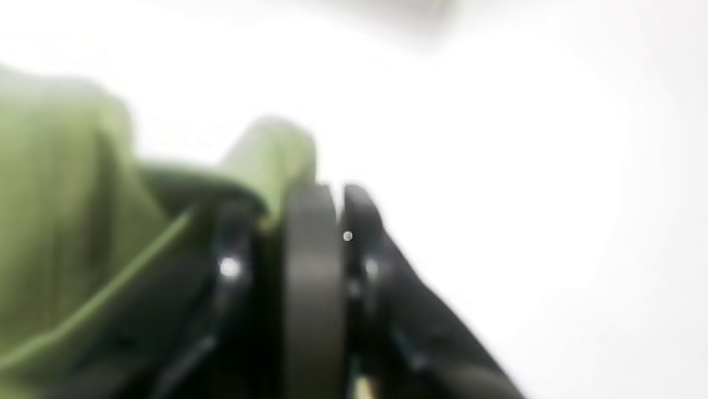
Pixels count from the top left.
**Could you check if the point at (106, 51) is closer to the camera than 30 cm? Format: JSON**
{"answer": false}

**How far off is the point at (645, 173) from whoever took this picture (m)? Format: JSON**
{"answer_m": 0.402}

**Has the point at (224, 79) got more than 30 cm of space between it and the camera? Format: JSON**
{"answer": true}

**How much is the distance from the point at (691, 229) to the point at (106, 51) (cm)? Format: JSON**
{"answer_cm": 34.1}

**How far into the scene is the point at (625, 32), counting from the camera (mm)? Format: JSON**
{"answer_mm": 457}

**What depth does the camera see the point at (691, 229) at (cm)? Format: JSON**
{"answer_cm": 38.2}

